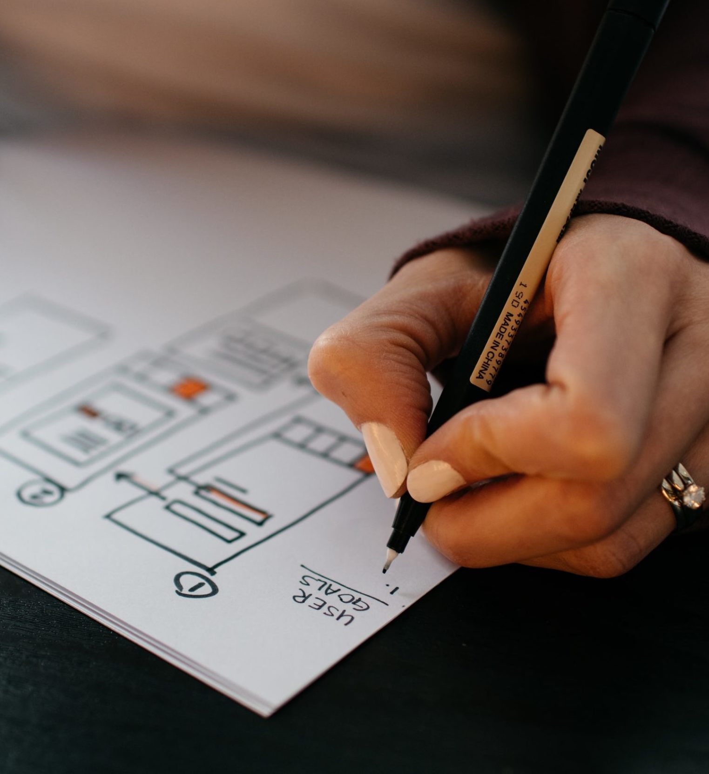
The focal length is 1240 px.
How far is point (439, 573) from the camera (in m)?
0.259
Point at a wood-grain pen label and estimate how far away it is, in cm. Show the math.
Pixel: (537, 261)
Endpoints: (479, 385), (595, 131)
Size in pixels = √((595 - 479)² + (385 - 131)²) = 279 px
True size ≈ 5.7 cm
Distance from the camera = focal length · true size / size in pixels = 1240 · 5.7 / 279 = 25.3 cm
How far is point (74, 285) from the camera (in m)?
0.380
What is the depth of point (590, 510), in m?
0.233
